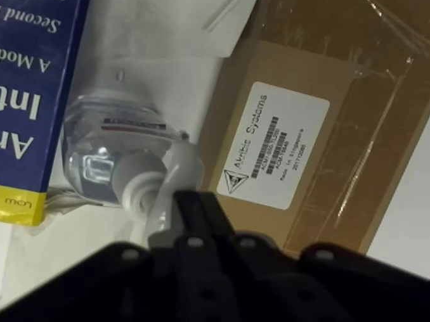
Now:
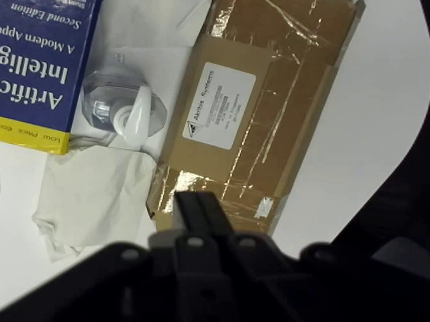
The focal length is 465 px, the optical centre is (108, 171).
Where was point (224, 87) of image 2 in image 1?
[281, 120]
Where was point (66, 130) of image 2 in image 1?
[41, 189]
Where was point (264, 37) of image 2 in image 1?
[345, 43]
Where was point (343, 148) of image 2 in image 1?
[424, 192]
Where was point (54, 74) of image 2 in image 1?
[19, 105]
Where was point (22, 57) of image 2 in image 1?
out of view
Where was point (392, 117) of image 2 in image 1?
out of view
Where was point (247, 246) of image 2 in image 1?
on the gripper
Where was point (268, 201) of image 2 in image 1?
hidden
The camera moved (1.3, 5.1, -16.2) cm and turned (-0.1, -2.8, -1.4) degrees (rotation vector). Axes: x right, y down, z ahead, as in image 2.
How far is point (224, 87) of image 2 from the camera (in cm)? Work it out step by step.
Same point in image 1: (281, 120)
Lens distortion: small
Corrected for the turn = (281, 120) rotated by (0.1, 2.8, 1.4) degrees = (309, 123)
Disparity in x = 309 - 224 = 85 px
Pixels from centre = 309 - 108 = 201 px
Depth = (focal length * move right - pixels from centre * move ahead) / disparity = (465 * 1.3 - 201 * (-16.2)) / 85 = (604.5 - (-3256.2)) / 85 = 3860.7 / 85 = 45.4 cm
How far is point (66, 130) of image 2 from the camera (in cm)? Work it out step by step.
Same point in image 1: (41, 189)
Lens distortion: small
Corrected for the turn = (41, 189) rotated by (0.1, 2.8, 1.4) degrees = (64, 187)
Disparity in y = 187 - 130 = 57 px
Pixels from centre = 187 - 171 = 16 px
Depth = (focal length * move down - pixels from centre * move ahead) / disparity = (465 * 5.1 - 16 * (-16.2)) / 57 = (2371.5 - (-259.2)) / 57 = 2630.7 / 57 = 46.2 cm
